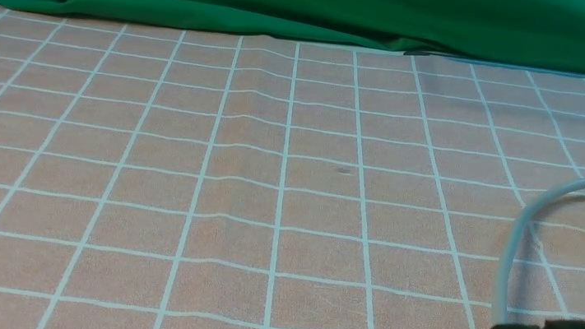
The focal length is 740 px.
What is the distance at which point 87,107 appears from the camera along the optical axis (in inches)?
18.99

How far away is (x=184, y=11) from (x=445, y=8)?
214mm

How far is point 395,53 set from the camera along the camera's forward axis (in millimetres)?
632

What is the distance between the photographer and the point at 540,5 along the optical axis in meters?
0.611

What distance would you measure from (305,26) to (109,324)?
373 mm

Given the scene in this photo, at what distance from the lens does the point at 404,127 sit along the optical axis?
0.520 metres

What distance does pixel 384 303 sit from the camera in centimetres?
35.7

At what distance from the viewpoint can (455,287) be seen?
1.232 ft

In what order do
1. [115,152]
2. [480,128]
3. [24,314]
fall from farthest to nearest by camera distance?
[480,128] > [115,152] > [24,314]

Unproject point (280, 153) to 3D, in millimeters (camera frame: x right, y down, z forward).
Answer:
(-8, -7, 466)

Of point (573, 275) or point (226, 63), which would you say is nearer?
point (573, 275)

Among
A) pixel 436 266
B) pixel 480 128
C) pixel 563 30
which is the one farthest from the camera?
pixel 563 30

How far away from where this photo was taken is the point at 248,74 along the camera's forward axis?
0.559 m

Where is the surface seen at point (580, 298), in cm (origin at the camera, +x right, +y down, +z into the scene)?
(14.5, 6.8, 38.0)

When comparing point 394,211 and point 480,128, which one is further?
point 480,128

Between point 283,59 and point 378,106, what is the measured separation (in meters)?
0.094

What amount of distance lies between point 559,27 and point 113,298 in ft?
1.467

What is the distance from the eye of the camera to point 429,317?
0.353 m

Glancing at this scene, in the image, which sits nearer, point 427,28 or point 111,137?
point 111,137

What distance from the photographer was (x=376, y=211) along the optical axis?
425 mm

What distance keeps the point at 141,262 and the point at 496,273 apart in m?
0.181

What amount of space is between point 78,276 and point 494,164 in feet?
0.917

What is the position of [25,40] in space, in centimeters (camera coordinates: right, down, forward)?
(-20.0, -9.3, 55.5)
